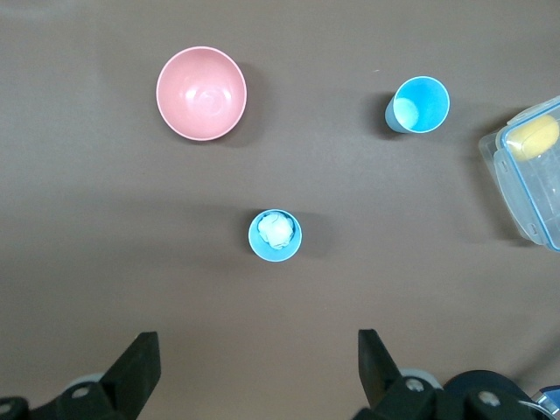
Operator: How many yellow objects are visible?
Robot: Just one.
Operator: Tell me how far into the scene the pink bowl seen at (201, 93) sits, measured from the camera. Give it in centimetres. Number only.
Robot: 53.0
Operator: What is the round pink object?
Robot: It is an empty bowl.
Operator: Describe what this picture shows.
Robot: A view from above a grey-brown surface shows a bowl, two blue containers, and a clear lidded box with something yellow in it, with black gripper parts along the bottom edge.
